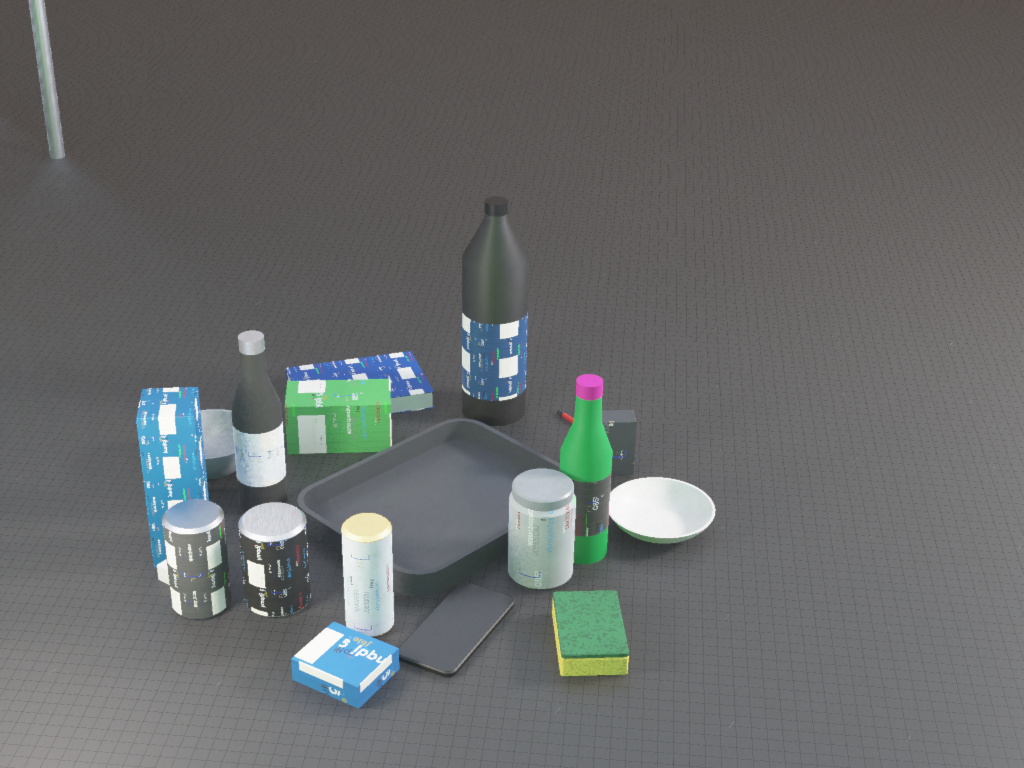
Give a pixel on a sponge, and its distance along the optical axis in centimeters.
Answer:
(589,633), 162.0 centimeters

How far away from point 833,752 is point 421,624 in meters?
0.460

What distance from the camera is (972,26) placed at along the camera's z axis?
12.556ft

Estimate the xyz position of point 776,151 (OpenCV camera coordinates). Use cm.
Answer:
(52.7, -46.3, 301.1)

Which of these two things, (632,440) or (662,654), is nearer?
(662,654)

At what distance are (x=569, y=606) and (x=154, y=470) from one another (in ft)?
1.603

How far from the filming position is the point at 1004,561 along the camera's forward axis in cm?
180.2

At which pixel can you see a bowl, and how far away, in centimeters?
[661,509], 187.9 centimeters

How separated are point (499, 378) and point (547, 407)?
0.113 meters

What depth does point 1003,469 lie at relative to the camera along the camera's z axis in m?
1.982

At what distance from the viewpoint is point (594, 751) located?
4.941 ft

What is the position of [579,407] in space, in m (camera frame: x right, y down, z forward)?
(0.076, 0.026, 1.701)

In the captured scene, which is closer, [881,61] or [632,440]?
[632,440]

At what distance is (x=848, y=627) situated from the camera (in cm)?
168.6

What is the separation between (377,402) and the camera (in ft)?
6.436

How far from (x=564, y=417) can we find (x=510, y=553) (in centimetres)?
37.7

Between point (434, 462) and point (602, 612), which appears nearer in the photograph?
point (602, 612)

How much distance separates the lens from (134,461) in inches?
77.26

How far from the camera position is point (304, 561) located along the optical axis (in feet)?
5.481
